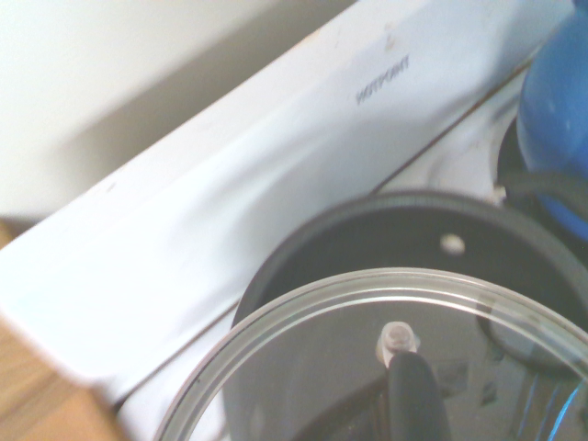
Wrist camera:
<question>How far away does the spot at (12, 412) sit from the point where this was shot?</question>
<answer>33.4 centimeters</answer>
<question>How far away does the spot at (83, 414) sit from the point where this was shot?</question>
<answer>33.1 centimeters</answer>
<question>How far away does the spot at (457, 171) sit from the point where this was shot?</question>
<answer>39.8 centimeters</answer>
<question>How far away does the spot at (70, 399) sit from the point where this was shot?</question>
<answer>33.5 centimeters</answer>
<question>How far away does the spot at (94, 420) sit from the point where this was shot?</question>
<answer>33.0 centimeters</answer>
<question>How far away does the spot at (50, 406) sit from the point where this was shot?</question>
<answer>33.4 centimeters</answer>
